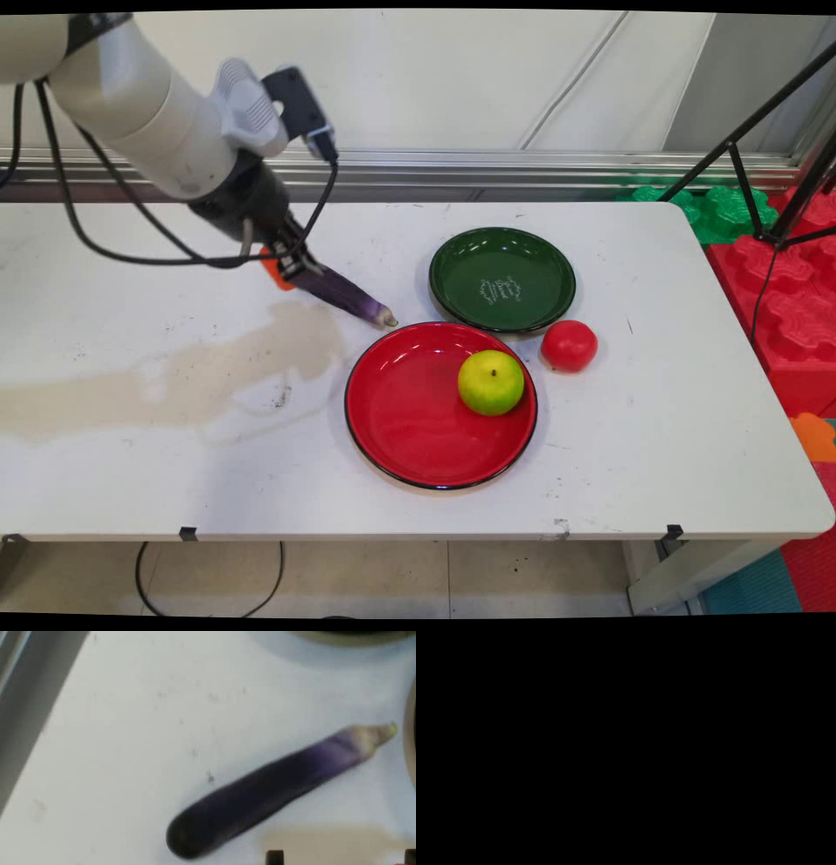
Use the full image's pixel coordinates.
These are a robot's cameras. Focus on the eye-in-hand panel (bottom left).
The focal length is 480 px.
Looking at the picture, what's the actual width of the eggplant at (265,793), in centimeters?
About 3.6cm across.
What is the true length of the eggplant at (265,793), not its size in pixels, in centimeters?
About 19.1cm, I think.
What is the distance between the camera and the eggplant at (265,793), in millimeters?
The eggplant at (265,793) sits about 375mm away.
